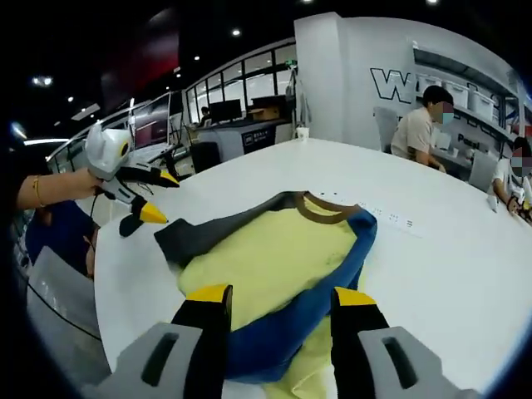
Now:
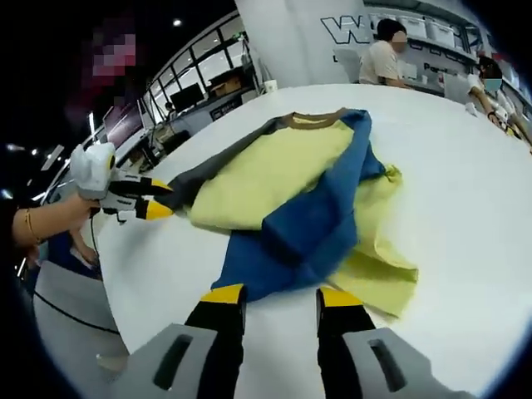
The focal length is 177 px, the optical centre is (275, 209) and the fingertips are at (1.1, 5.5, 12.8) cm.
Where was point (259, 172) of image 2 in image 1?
[248, 265]
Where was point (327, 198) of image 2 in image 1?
[283, 331]
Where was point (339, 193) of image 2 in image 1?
[297, 327]
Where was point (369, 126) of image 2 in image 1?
[371, 242]
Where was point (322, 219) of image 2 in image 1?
[271, 352]
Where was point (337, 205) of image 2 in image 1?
[289, 341]
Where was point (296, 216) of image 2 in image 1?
[252, 342]
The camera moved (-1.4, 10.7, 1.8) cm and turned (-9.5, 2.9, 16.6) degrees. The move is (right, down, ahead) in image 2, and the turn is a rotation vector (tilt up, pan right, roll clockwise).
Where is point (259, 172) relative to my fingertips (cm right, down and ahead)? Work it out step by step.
Same point in image 1: (248, 265)
Lens distortion: small
Without the rotation = (248, 265) rotated by (9.5, -2.9, -16.6) degrees = (253, 241)
Shift in y = 241 - 172 = 69 px
Pixels from centre = 241 - 209 = 32 px
Depth = (focal length * move down - pixels from centre * move ahead) / shift = (177 * 10.7 - 32 * 1.8) / 69 = (1893.9 - 57.6) / 69 = 1836.3 / 69 = 26.6 cm
Right of the camera = (x - centre x) * depth / focal length = (259 - 275) * 26.6 / 177 = -2.4 cm
Down from the camera = (y - centre y) * depth / focal length = (172 - 209) * 26.6 / 177 = -5.6 cm
From the fingertips = (right, down, depth) - fingertips = (-2.4, -5.6, 26.6) - (1.1, 5.5, 12.8) = (-3.5, -11.1, 13.8) cm
If I closed now, would that point be between the fingertips? no
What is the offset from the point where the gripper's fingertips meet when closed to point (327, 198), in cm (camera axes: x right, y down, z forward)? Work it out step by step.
Same point in image 1: (283, 331)
Lens distortion: too large to triangulate
Depth ≈ 15.2 cm
Right of the camera = (x - centre x) * depth / focal length = (327 - 275) * 15.2 / 177 = 4.5 cm
Down from the camera = (y - centre y) * depth / focal length = (198 - 209) * 15.2 / 177 = -0.9 cm
From the fingertips = (right, down, depth) - fingertips = (4.5, -0.9, 15.2) - (1.1, 5.5, 12.8) = (3.4, -6.4, 2.4) cm
If I closed now, would that point be between the fingertips? no
